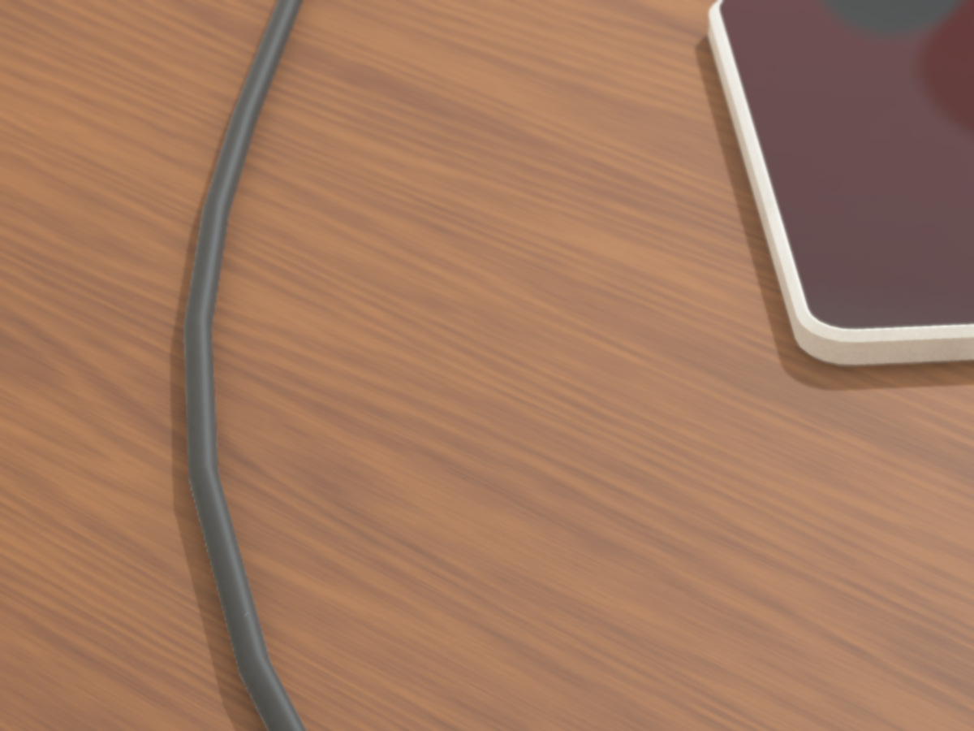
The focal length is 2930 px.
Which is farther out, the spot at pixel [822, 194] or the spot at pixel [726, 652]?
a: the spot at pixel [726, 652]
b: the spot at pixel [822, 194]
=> b: the spot at pixel [822, 194]
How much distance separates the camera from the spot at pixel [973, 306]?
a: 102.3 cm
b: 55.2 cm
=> b: 55.2 cm
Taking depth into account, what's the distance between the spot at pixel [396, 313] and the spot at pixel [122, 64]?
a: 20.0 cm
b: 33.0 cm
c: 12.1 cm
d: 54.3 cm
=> c: 12.1 cm
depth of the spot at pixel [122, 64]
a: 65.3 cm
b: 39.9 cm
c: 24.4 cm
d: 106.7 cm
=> a: 65.3 cm
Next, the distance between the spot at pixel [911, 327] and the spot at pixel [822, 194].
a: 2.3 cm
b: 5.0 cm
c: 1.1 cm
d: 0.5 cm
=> b: 5.0 cm
